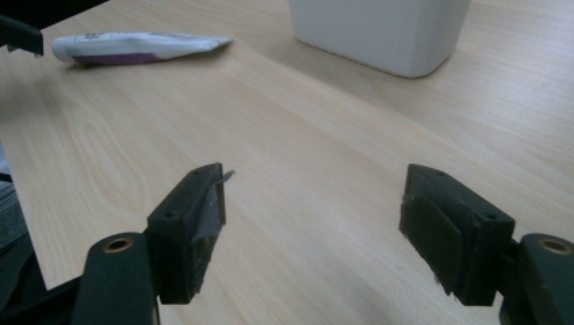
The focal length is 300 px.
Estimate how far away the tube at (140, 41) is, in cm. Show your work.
Actual size ≈ 3.1 cm
Edge pixels: (140, 31), (142, 62)
Size in the image = √((142 − 140)² + (62 − 31)²) = 31 px
Depth = focal length × actual size / size in the image = 300 × 3.1 / 31 = 30.0 cm
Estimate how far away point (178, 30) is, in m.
0.353
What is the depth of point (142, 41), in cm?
29.7
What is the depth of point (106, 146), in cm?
23.8
